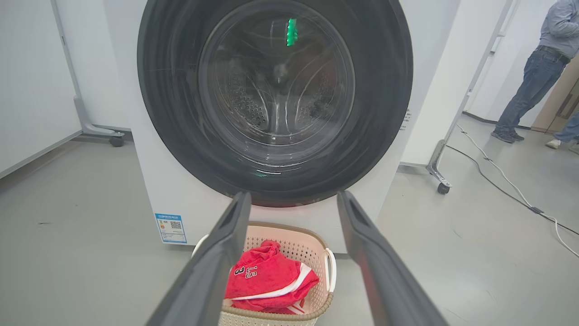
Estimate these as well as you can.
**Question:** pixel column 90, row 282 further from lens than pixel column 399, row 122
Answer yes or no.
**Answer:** yes

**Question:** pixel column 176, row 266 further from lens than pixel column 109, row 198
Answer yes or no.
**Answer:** no

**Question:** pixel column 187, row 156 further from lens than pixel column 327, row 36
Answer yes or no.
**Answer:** yes

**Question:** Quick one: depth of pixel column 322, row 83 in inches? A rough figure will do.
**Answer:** I'd say 17 inches.

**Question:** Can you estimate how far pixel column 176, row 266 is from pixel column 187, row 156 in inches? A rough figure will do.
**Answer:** It's about 12 inches.

